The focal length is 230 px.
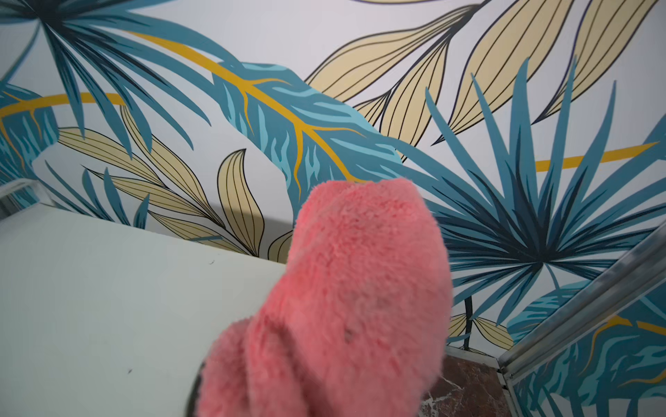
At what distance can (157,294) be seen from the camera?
16.8 centimetres

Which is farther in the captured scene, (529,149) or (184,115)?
(184,115)

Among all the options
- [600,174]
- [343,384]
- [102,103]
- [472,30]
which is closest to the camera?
[343,384]

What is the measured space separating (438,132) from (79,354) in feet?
1.28

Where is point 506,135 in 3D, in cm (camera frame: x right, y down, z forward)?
(23.7, -8.5, 30.8)

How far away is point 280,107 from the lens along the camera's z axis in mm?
336

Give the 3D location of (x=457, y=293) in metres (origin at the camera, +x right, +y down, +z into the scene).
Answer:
(0.261, 0.165, 0.468)

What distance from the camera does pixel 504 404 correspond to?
1.528 feet

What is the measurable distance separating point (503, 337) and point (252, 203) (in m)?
0.60

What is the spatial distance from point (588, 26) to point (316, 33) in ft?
0.95

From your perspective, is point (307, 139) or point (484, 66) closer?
point (484, 66)

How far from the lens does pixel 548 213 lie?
0.35 meters

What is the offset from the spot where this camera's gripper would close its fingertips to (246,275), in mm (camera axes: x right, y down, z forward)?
(-66, 3, 95)

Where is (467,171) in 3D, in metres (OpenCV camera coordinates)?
(0.205, -0.045, 0.340)

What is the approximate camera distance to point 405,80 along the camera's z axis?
0.967 ft

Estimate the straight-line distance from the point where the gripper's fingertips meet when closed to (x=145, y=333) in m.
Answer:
0.13

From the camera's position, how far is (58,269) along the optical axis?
172 mm

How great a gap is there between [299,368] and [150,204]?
0.53 m

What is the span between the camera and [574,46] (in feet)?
0.83

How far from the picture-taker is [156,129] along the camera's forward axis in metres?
0.38

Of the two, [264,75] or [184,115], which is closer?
[264,75]

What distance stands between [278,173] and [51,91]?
382mm

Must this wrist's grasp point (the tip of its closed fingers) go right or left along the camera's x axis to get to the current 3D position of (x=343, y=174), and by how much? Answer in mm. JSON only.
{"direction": "right", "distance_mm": 26}

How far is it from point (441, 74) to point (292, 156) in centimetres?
22.7

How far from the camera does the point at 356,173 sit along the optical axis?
371 millimetres

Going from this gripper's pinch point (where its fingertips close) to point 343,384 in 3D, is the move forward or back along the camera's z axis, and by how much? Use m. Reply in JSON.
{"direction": "back", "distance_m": 0.030}

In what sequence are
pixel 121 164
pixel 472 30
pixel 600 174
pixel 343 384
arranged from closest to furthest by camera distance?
pixel 343 384 < pixel 472 30 < pixel 600 174 < pixel 121 164
